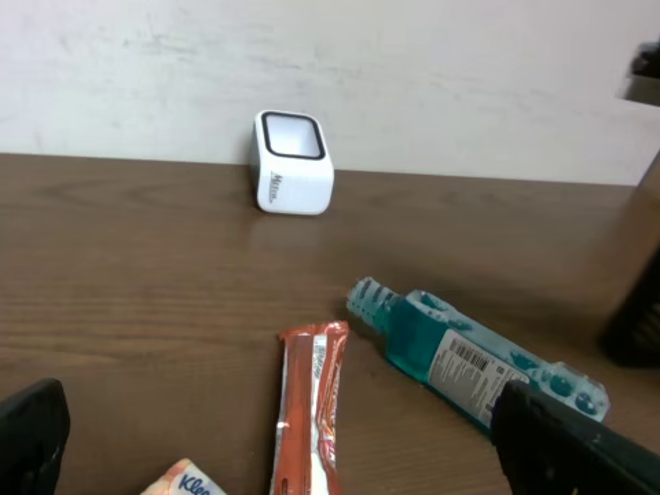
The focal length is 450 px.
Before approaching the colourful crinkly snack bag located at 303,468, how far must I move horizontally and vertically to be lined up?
1.5 centimeters right, 14.8 centimeters down
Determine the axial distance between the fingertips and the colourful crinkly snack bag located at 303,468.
About 9.9 centimeters
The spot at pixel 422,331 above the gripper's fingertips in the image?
Yes
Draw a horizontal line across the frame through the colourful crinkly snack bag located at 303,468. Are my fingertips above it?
Yes
